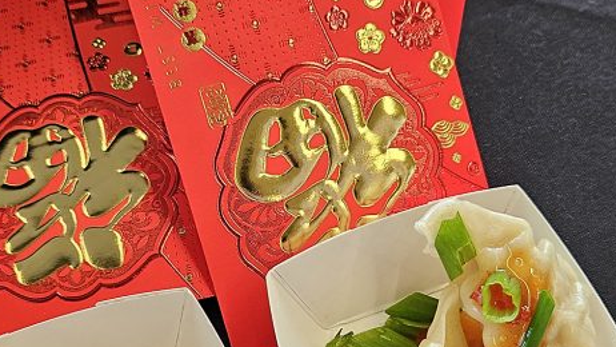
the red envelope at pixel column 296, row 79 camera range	0.309 m
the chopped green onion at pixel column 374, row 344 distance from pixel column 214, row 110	0.069 m
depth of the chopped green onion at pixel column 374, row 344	0.292 m
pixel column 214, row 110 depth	0.303 m
